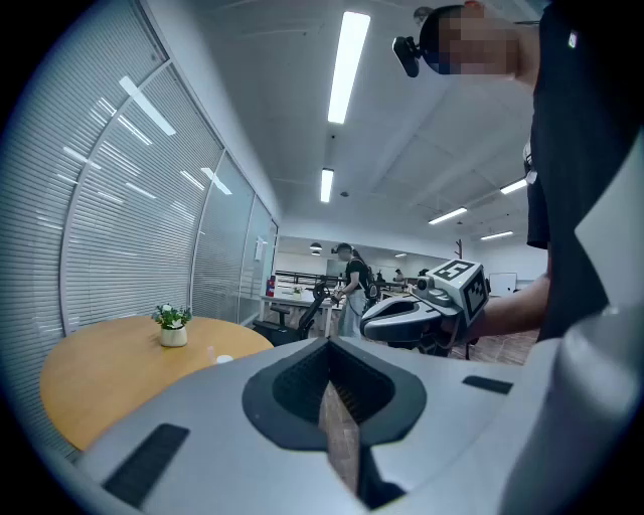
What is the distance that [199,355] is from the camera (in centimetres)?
45.2

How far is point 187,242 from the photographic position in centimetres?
111.6

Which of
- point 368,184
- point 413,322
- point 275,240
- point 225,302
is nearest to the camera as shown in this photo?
point 413,322

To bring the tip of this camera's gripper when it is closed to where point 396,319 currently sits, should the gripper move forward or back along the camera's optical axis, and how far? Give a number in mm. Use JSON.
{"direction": "forward", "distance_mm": 58}

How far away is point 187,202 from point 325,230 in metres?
3.415

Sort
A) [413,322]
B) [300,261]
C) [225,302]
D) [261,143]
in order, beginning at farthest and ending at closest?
1. [300,261]
2. [261,143]
3. [225,302]
4. [413,322]

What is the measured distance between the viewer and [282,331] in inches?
61.41

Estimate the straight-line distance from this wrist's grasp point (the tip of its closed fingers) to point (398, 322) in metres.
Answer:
0.100

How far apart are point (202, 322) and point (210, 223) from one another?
1.125 meters

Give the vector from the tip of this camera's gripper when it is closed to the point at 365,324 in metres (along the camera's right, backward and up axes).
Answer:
(0.047, -0.075, -0.032)

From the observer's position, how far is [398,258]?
14.865 feet

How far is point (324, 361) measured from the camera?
0.096 metres

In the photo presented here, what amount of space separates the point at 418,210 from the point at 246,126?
15.613ft

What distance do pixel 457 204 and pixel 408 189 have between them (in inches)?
66.79

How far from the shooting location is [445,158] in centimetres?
220.6

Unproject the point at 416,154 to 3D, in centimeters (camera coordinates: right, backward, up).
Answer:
(181.9, -236.2, 207.3)

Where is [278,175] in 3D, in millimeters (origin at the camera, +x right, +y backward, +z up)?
(-1101, -3319, 2036)

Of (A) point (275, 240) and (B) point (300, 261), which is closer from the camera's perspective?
(A) point (275, 240)

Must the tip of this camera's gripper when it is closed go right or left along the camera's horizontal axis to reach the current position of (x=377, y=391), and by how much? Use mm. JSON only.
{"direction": "right", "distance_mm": 19}

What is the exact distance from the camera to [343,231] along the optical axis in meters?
4.196

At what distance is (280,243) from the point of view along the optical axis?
4519 mm

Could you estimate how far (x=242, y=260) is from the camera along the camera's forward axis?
225.7cm

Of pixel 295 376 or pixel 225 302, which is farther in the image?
pixel 225 302

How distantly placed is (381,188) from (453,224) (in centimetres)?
290.7

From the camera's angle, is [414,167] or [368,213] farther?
[368,213]

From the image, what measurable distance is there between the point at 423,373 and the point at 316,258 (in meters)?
4.629

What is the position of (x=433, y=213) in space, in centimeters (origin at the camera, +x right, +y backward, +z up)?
(348.1, -410.9, 145.4)
